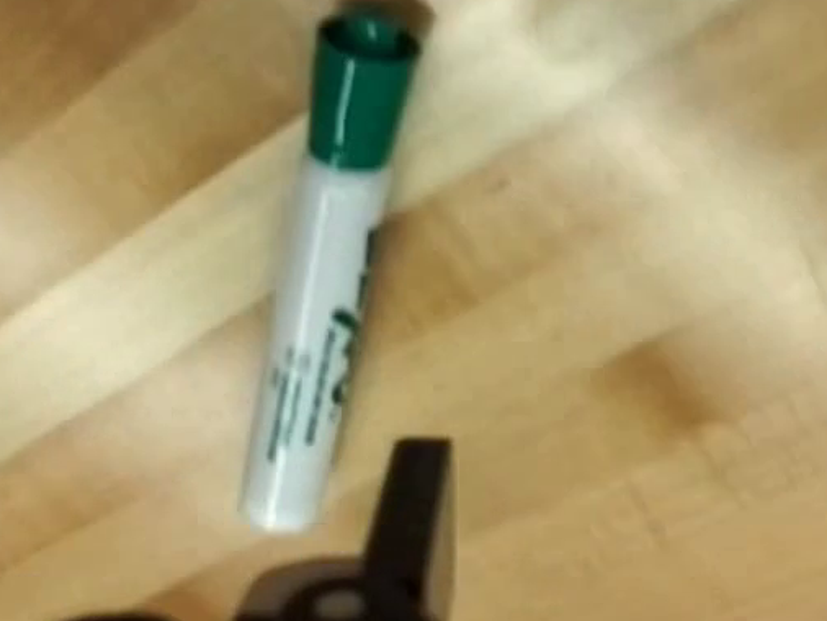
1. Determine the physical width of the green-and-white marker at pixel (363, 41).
about 1.6 cm
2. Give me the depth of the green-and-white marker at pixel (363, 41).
about 20.4 cm
